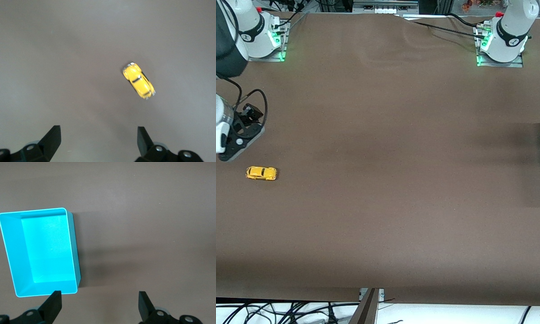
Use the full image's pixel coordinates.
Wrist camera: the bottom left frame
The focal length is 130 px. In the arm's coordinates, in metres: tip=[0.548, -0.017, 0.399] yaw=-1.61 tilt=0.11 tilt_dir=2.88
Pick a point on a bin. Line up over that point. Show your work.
Bin: pixel (72, 250)
Going straight down, the gripper lands at: (108, 240)
Gap right in the image ≈ -0.132 m
Gap up in the image ≈ -0.021 m
Image right, in the arm's axes = (cos(yaw), sin(yaw)) = (cos(-1.61), sin(-1.61)) = (-0.039, -0.999)
Image up, in the arm's axes = (-sin(yaw), cos(yaw)) = (0.999, -0.039)
Move = gap right × image right + gap up × image up = -0.132 × (-0.039, -0.999) + (-0.021) × (0.999, -0.039) = (-0.016, 0.133) m
New position = tip + move = (0.548, -0.017) + (-0.016, 0.133) = (0.532, 0.116) m
Length of the move = √((-0.016)² + 0.133²) = 0.134 m
Already lined up (within 0.02 m)? 0.134 ≥ 0.02, so no
